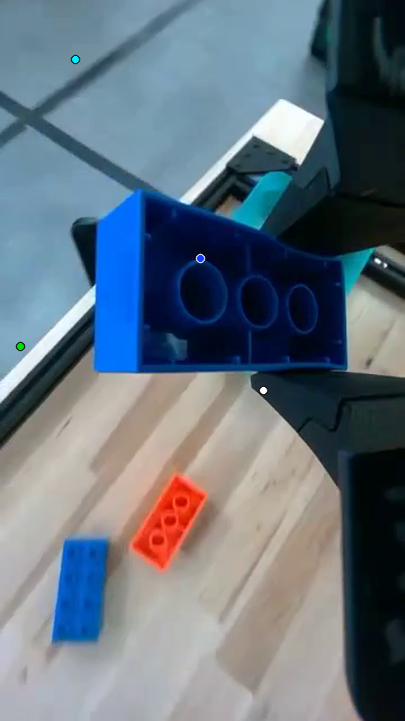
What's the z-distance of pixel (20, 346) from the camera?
~130.7 centimeters.
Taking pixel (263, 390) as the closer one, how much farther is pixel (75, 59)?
~176.5 centimeters.
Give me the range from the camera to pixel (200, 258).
~7.9 centimeters.
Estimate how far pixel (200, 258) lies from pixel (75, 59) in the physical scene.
~241.8 centimeters.
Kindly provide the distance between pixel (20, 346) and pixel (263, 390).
~138.7 centimeters.
